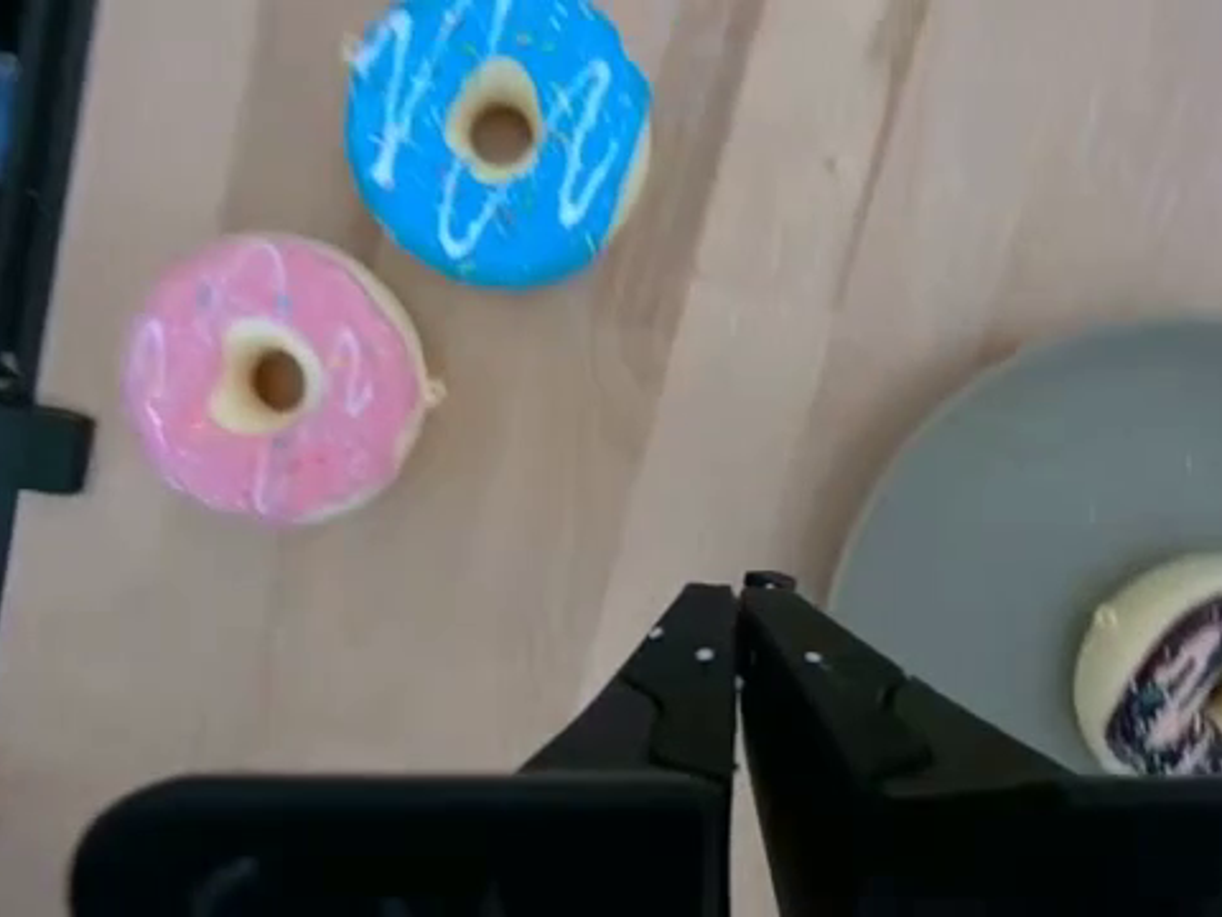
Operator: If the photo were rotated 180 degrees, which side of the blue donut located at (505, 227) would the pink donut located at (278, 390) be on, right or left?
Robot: right
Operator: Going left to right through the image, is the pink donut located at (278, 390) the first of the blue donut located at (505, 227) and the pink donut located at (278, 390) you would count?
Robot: yes
